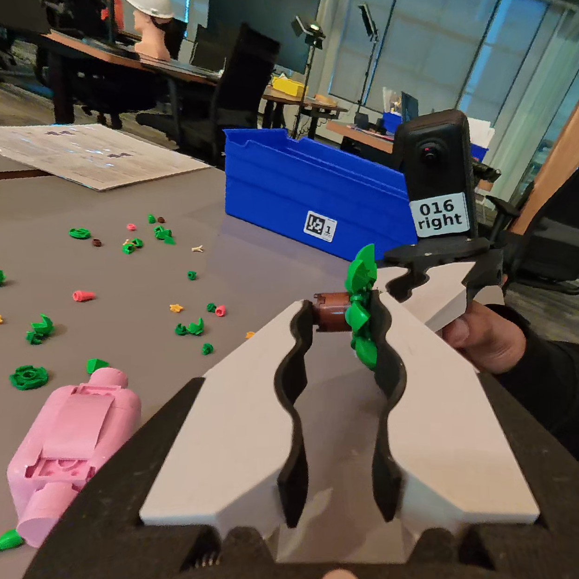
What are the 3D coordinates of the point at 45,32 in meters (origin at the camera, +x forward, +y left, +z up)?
(0.414, 0.213, 0.226)

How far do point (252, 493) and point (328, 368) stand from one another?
0.236m

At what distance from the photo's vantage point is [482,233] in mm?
1928

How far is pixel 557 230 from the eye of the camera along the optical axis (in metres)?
1.554

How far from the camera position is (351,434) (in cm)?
23.9

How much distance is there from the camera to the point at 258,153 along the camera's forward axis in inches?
19.38

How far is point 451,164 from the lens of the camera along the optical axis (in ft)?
0.804

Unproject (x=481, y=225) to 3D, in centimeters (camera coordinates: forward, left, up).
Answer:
(200.9, -107.8, 34.3)

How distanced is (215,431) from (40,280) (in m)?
0.297

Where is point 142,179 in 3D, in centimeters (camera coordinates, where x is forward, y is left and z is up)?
(58.1, 19.5, 14.4)

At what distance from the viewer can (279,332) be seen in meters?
0.112

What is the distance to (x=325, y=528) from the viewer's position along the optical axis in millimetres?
177

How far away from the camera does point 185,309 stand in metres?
0.328

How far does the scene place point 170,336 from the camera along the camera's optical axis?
29.2cm

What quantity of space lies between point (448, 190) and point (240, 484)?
24.6 cm
